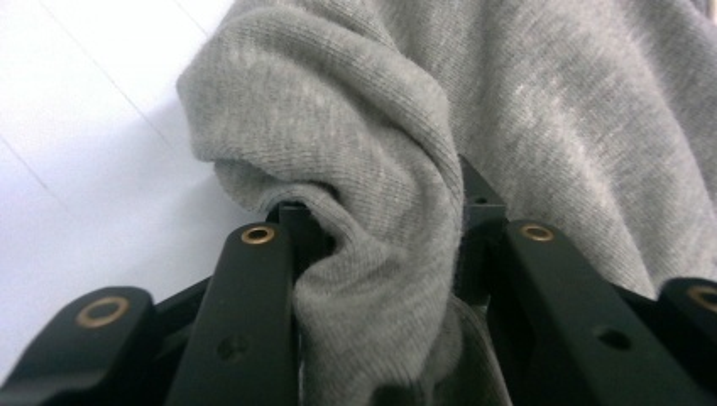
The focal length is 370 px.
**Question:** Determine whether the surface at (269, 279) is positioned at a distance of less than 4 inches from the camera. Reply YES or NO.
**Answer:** YES.

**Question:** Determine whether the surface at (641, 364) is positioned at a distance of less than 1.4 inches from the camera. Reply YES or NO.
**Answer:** NO.

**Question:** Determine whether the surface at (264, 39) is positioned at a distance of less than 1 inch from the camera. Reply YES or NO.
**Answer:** NO.

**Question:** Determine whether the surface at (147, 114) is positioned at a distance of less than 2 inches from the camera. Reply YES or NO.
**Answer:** NO.

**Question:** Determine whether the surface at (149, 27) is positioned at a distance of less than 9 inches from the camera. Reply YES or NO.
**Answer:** YES.

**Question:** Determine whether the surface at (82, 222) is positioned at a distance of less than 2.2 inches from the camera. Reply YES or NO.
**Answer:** NO.

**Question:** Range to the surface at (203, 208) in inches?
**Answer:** 4.0

